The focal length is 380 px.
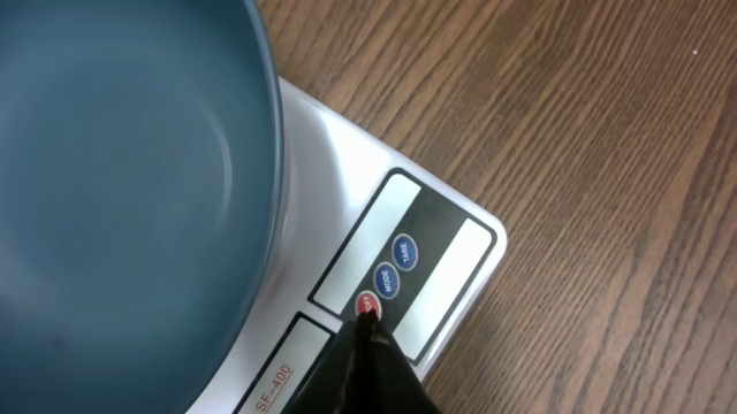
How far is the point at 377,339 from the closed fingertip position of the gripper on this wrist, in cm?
1.6

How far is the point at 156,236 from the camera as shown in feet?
0.483

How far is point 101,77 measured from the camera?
0.482ft

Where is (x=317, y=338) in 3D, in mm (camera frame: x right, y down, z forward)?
(-22, 56, 159)

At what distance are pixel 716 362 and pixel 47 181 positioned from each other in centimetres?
30.3

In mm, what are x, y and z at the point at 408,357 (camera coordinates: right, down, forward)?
(17, 65, 161)

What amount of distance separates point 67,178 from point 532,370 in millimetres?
219

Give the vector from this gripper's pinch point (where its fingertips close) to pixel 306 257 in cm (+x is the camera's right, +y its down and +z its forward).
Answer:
(-2.5, -1.3, 6.2)

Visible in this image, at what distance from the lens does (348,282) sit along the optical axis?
0.520 feet

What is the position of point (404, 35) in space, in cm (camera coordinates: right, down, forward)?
(1.7, -8.4, 18.1)

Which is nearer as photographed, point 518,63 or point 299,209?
point 299,209

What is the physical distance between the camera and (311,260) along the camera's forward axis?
15.8 cm

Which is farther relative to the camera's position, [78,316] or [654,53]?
[654,53]

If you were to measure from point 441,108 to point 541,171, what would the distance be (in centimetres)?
5.6

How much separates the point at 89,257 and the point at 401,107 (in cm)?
14.8

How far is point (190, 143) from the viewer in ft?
0.482

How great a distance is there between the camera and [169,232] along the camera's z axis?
147 mm

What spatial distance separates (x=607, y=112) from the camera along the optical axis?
177mm

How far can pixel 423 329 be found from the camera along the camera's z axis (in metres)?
0.161

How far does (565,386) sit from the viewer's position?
174 mm

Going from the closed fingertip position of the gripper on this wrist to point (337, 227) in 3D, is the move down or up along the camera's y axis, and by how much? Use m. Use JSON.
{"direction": "up", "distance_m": 0.026}

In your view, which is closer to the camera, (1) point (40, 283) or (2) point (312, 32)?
(1) point (40, 283)

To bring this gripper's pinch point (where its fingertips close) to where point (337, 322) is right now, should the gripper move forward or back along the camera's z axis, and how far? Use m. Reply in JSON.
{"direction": "forward", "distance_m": 0.064}
